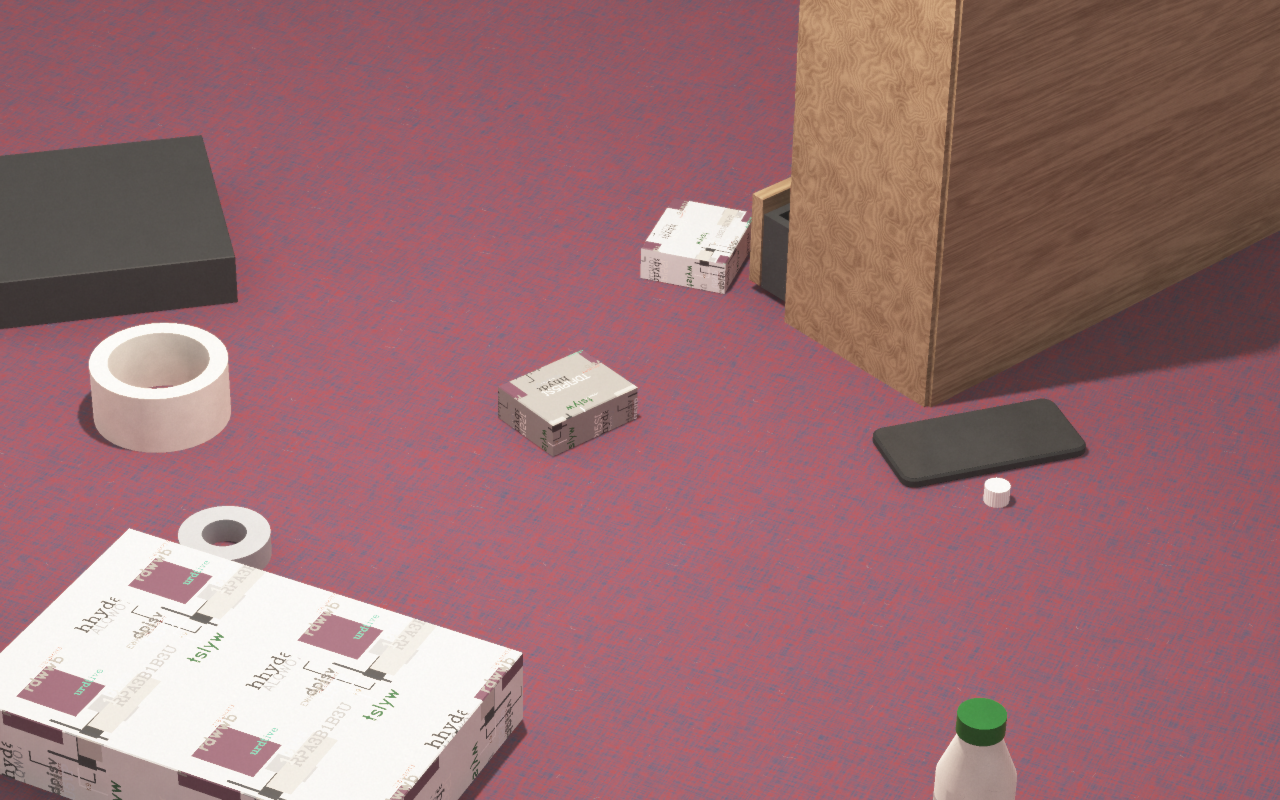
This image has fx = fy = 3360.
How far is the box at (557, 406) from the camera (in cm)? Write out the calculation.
Real size: about 9.1 cm
Endpoints: (512, 427), (622, 377)
Apparent size = sqrt((622 - 512)^2 + (427 - 377)^2) = 121 px
Distance from the camera = focal length * real size / apparent size = 3360 * 9.1 / 121 = 252.7 cm
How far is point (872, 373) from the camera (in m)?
2.589
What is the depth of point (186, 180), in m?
2.732
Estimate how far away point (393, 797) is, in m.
2.086
